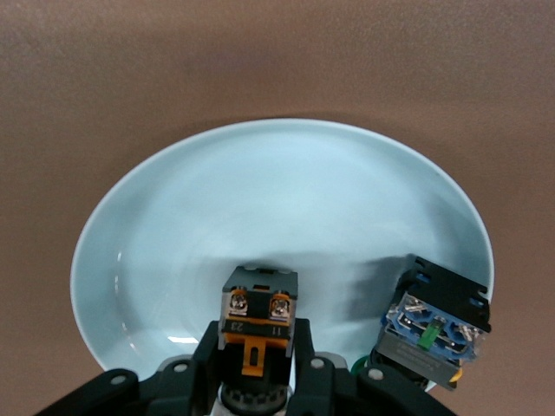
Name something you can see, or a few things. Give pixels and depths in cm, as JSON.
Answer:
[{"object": "orange switch", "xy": [257, 326], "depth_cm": 13.2}, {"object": "pale blue plate", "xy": [173, 217], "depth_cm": 14.7}]

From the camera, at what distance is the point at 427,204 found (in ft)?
0.468

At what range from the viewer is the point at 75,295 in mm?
140

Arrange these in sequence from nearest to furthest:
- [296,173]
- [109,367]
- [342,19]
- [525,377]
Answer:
1. [342,19]
2. [296,173]
3. [109,367]
4. [525,377]

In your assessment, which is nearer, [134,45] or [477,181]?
[134,45]

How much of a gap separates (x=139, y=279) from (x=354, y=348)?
11.9cm

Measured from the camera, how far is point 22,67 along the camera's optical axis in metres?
0.118

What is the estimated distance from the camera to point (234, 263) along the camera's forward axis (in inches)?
6.30

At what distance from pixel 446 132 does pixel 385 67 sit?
0.121ft

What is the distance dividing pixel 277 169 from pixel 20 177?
106 millimetres

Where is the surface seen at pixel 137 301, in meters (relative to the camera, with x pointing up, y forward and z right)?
(-0.045, 0.167, -0.071)

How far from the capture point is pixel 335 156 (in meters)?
0.134

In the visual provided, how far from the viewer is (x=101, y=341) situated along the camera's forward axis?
15.9 centimetres

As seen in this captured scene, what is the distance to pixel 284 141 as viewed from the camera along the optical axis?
13.0cm

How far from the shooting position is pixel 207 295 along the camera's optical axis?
16.9 cm

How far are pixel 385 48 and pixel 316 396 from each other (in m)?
0.116

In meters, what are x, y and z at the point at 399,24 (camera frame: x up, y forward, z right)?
(0.064, 0.115, 0.041)
